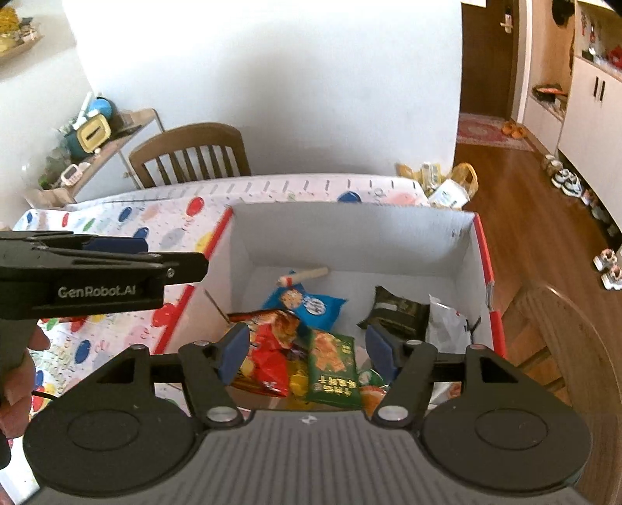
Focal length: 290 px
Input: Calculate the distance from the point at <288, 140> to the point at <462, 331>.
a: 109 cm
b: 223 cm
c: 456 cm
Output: a
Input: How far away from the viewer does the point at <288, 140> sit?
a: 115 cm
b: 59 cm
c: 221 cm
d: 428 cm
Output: a
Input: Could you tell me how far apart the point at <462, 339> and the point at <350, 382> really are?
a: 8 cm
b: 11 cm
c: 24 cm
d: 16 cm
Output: b
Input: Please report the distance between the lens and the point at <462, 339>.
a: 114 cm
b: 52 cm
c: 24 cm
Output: c
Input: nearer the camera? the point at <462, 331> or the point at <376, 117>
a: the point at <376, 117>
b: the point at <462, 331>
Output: b
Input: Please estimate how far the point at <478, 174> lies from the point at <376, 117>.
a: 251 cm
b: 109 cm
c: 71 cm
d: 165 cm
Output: b
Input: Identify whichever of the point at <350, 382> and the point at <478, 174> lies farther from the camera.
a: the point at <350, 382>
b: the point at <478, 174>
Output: b
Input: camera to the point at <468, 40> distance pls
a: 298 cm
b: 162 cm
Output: b
